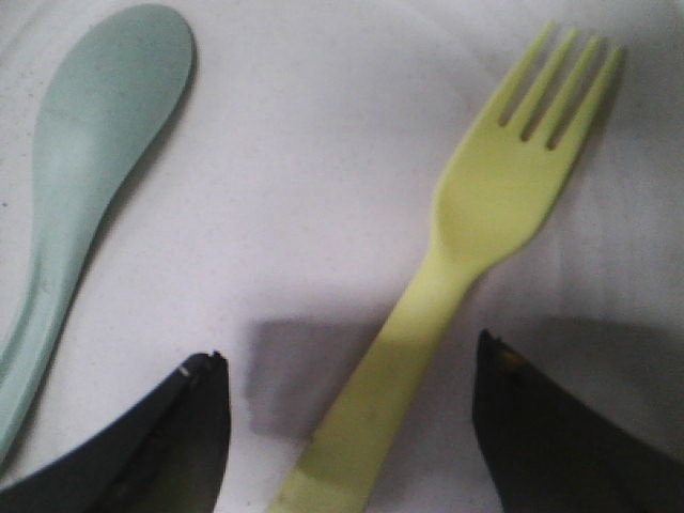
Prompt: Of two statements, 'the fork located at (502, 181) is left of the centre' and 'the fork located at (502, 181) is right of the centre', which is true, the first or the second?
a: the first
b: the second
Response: b

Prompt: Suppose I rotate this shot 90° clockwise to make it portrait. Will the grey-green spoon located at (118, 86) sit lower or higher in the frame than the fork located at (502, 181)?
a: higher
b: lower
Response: a

